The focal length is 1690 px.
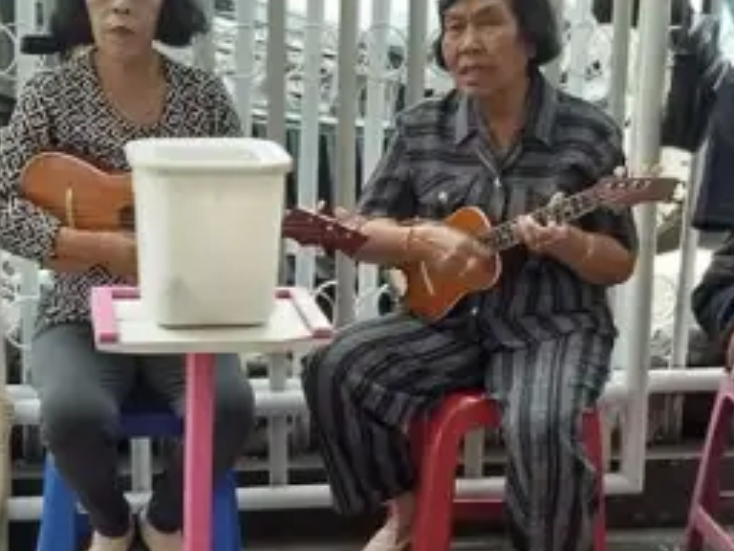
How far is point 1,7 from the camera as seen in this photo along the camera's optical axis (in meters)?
3.23

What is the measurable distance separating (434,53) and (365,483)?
32.8 inches

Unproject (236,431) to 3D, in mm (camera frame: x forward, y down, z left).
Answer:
(2883, 268, 224)

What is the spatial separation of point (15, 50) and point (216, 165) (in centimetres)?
108

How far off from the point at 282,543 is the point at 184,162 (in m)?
1.43

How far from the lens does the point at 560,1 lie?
3.29 metres

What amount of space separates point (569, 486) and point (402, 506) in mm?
558

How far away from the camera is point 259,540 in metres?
3.46

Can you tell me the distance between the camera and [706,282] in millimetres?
3254

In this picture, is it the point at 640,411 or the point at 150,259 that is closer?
the point at 150,259

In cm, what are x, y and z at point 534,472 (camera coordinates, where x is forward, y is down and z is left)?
(284, 33, -28)

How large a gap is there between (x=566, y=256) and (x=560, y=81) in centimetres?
56

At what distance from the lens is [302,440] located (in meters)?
3.53

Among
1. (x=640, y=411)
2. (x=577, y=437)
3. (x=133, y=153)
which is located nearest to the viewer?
(x=133, y=153)

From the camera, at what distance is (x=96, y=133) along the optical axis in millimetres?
2953

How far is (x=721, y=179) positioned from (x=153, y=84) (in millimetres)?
1048

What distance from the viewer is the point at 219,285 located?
229 cm

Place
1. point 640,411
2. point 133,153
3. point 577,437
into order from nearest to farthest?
point 133,153
point 577,437
point 640,411

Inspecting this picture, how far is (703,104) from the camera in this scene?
10.8 feet

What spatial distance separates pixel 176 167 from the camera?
222 centimetres

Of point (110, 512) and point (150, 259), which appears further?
point (110, 512)

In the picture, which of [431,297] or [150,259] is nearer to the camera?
[150,259]

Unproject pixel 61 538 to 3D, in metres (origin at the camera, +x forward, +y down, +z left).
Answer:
(2.90, 0.46, 0.53)
